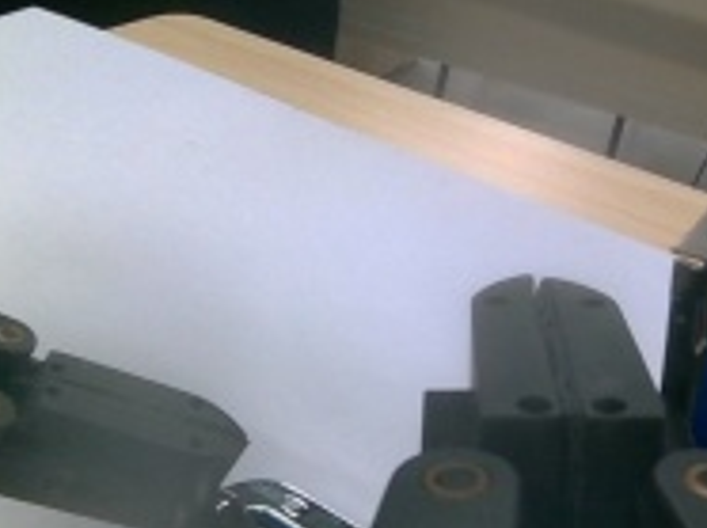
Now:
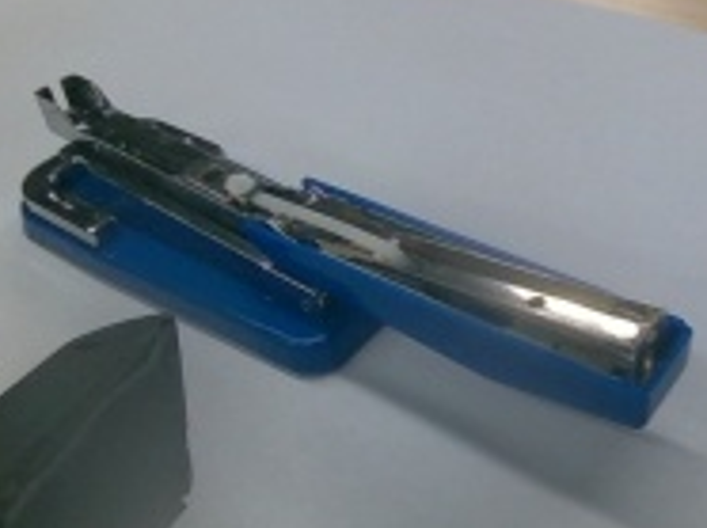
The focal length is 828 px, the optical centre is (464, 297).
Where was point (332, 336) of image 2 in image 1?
out of view
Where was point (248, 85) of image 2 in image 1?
[366, 383]
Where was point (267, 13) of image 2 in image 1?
[362, 255]
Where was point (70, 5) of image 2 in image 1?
[91, 209]
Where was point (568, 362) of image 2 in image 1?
out of view
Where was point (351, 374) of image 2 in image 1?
out of view
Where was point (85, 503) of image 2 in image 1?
on the gripper
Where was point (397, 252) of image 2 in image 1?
out of view
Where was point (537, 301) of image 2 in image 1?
out of view
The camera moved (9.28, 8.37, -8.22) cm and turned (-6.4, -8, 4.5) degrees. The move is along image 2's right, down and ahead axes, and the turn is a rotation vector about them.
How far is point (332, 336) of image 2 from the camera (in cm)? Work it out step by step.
In image 1: out of view, so can't triangulate
Depth by eye ≈ 21.1 cm
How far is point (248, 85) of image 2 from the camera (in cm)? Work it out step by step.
In image 1: (366, 383)
Lens distortion: small
With the camera's turn undone = (366, 383) rotated by (6.4, 8, -4.5) degrees = (486, 293)
Disparity in x = 486 - 248 = 238 px
Pixels from centre = 486 - 464 = 22 px
Depth = (focal length * move right - pixels from centre * move ahead) / disparity = (828 * 9.28 - 22 * (-8.22)) / 238 = (7683.84 - (-180.84)) / 238 = 7864.68 / 238 = 33.0 cm
